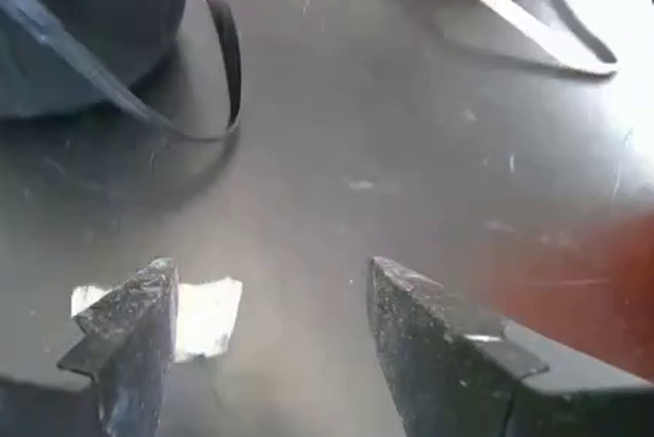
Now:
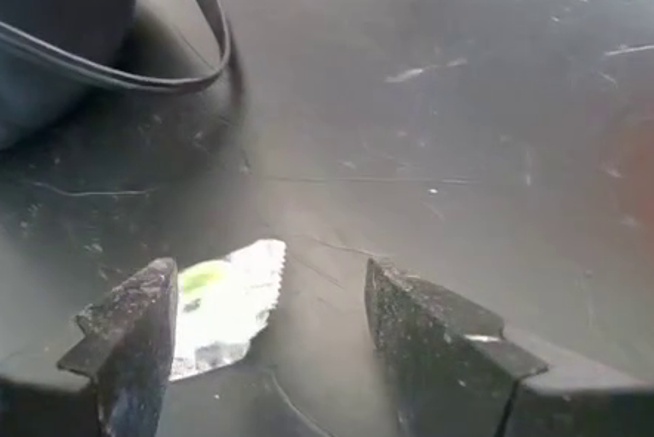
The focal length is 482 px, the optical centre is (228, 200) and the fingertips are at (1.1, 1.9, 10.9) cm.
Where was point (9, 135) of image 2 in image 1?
[34, 112]
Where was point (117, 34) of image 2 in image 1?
[153, 59]
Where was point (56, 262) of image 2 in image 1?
[49, 239]
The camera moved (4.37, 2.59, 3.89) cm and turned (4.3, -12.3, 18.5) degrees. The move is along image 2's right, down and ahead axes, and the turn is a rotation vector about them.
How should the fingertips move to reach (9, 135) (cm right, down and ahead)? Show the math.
In image 1: (34, 112)
Lens distortion: small
Without the rotation = (34, 112) rotated by (-4.3, 12.3, -18.5) degrees = (135, 198)
Disparity in x = 135 - 9 = 126 px
Pixels from centre = 135 - 228 = -93 px
Depth = (focal length × move right - pixels from centre × move ahead) / disparity = (482 × 4.37 - (-93) × 3.89) / 126 = (2106.34 - (-361.77)) / 126 = 2468.11 / 126 = 19.6 cm
Right of the camera = (x - centre x) × depth / focal length = (9 - 228) × 19.6 / 482 = -8.9 cm
Down from the camera = (y - centre y) × depth / focal length = (135 - 200) × 19.6 / 482 = -2.6 cm
Offset = (right, down, depth) - fingertips = (-8.9, -2.6, 19.6) - (1.1, 1.9, 10.9) = (-10.0, -4.5, 8.7) cm
Between the fingers? no
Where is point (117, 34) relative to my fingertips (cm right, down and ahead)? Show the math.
In image 1: (153, 59)
Lens distortion: small
Without the rotation = (153, 59) rotated by (-4.3, 12.3, -18.5) degrees = (222, 113)
Disparity in x = 222 - 117 = 105 px
Pixels from centre = 222 - 228 = -6 px
Depth = (focal length × move right - pixels from centre × move ahead) / disparity = (482 × 4.37 - (-6) × 3.89) / 105 = (2106.34 - (-23.34)) / 105 = 2129.68 / 105 = 20.3 cm
Right of the camera = (x - centre x) × depth / focal length = (117 - 228) × 20.3 / 482 = -4.7 cm
Down from the camera = (y - centre y) × depth / focal length = (34 - 200) × 20.3 / 482 = -7.0 cm
Offset = (right, down, depth) - fingertips = (-4.7, -7.0, 20.3) - (1.1, 1.9, 10.9) = (-5.8, -8.9, 9.4) cm
Between the fingers? no
